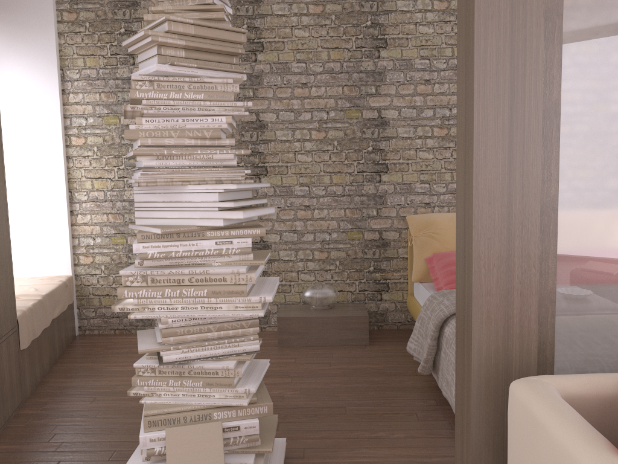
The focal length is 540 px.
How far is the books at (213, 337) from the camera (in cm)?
236.5
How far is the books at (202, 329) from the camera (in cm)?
234.1
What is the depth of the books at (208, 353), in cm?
235.2
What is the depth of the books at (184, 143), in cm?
228.6
